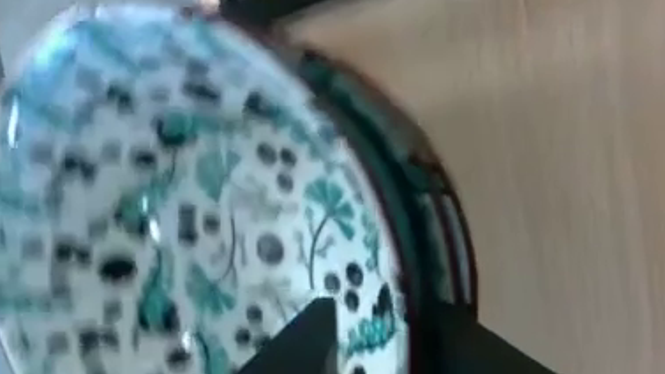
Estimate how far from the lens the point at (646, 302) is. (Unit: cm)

28.2 centimeters

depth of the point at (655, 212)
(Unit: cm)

27.8 centimeters

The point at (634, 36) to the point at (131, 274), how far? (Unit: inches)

9.9 inches

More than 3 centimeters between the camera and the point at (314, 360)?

yes

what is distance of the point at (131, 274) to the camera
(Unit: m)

0.159 meters

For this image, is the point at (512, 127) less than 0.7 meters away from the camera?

yes

